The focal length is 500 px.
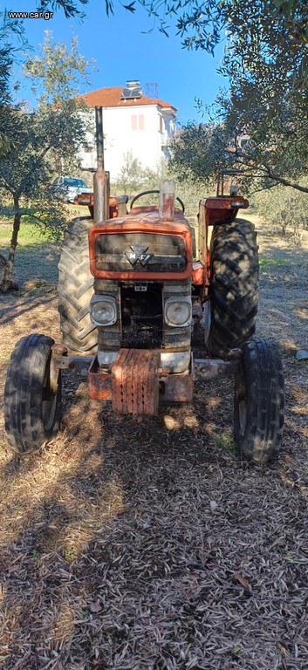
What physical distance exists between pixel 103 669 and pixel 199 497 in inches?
46.2

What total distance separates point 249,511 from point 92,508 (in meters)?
0.90

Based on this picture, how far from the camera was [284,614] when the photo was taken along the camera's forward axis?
2.22m

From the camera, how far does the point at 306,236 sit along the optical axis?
15141mm

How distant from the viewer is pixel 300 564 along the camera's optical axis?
8.20ft

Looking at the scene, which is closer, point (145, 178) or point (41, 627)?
point (41, 627)

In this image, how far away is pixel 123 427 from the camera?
382cm

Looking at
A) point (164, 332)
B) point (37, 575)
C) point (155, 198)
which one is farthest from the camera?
point (155, 198)

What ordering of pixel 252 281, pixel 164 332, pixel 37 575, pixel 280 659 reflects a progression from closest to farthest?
pixel 280 659
pixel 37 575
pixel 164 332
pixel 252 281

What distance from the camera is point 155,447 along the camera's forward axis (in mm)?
3555

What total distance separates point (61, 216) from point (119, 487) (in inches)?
234

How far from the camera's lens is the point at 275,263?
1103 cm

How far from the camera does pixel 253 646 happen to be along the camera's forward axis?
207 centimetres

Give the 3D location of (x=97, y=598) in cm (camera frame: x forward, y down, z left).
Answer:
(229, 121, 26)

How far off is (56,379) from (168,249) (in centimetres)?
125

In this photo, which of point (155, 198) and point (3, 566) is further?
point (155, 198)

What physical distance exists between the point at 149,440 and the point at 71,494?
0.80 meters

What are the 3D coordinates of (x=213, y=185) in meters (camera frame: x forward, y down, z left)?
(8.11, -2.42, -0.96)

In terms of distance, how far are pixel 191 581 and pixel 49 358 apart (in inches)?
68.2

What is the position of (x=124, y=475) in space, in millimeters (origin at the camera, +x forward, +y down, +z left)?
(3211, 902, 190)

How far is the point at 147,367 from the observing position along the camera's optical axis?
2934 millimetres

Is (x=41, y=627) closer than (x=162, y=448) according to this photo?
Yes

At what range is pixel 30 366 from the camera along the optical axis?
3.29 meters
